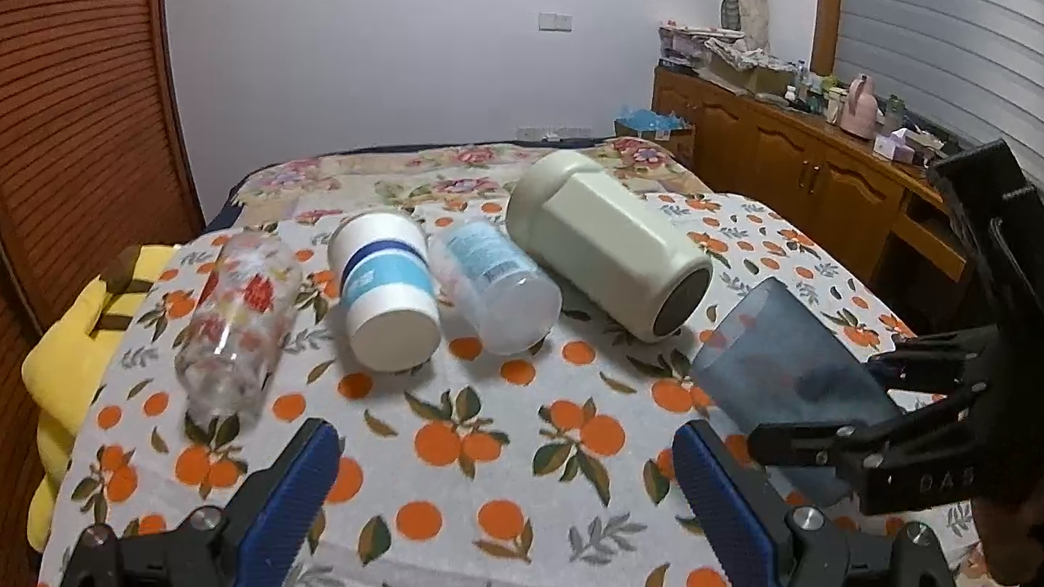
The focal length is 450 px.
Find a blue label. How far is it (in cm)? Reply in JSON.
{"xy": [481, 252], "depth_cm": 26.8}
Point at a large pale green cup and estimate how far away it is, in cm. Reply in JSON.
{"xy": [607, 240], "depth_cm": 26.8}
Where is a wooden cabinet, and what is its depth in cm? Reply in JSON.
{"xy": [803, 160], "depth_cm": 130.9}
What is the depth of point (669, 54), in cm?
200.9
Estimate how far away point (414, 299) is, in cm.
23.6
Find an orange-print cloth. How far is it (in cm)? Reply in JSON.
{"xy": [483, 546], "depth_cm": 17.4}
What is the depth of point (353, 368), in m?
0.26
